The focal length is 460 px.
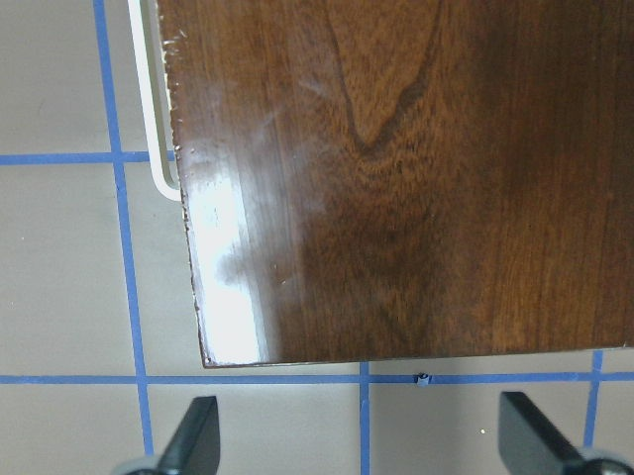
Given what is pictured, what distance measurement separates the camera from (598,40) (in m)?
0.220

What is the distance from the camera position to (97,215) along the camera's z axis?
1.518ft

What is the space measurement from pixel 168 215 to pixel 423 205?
301 millimetres

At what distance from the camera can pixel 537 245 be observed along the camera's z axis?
0.794 feet

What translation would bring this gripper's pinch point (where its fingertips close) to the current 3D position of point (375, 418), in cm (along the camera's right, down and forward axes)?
(4.8, 13.6, 33.6)

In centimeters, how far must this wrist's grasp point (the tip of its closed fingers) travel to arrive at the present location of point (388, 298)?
9.7

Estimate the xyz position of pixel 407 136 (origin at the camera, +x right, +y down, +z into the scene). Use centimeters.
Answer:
(4.5, -5.2, 23.3)

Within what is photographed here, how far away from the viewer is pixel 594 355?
1.553 feet

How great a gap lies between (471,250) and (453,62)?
0.314 feet

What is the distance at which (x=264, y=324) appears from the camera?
0.841 ft

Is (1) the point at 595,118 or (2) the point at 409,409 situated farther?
(2) the point at 409,409

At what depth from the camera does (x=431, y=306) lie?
0.251 m

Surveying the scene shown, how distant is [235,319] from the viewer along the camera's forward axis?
25.6cm

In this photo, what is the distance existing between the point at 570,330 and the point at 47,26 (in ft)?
1.634

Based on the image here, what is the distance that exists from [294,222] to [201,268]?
0.057 meters

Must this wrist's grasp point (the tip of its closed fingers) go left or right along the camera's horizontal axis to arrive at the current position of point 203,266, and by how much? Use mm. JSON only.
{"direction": "left", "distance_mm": 76}

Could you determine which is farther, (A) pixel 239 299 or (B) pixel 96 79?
(B) pixel 96 79

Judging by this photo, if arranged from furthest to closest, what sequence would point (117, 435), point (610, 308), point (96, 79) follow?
point (117, 435) → point (96, 79) → point (610, 308)

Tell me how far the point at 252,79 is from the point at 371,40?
62 mm

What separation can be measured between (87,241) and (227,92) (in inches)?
12.38

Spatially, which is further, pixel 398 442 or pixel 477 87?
pixel 398 442

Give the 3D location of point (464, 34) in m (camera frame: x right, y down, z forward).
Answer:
(0.070, -0.099, 0.222)

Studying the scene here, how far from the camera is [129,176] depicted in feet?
1.489

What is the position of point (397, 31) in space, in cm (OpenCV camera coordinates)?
(3.8, -10.1, 22.2)

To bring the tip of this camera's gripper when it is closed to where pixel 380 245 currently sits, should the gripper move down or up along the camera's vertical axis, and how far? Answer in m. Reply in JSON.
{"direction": "up", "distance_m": 0.054}

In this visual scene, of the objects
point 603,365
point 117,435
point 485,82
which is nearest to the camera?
point 485,82

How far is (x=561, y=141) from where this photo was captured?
23.0cm
